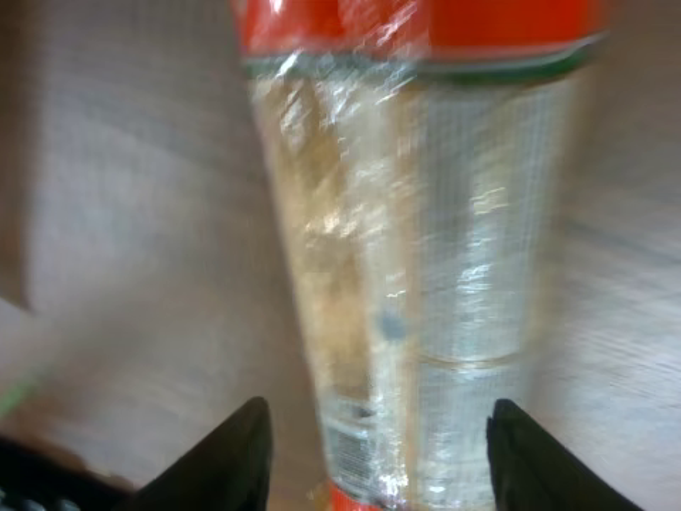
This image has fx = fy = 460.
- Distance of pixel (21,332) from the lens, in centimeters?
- Its depth is about 29.3 centimeters.
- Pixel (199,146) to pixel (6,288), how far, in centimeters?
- About 17.7 centimeters, straight-line.
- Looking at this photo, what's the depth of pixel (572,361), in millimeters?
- It's roughly 166 millimeters from the lens.
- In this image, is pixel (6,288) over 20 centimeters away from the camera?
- yes
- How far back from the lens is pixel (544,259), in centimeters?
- Close to 14.8 centimeters.
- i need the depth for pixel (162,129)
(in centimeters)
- About 17.5 centimeters.
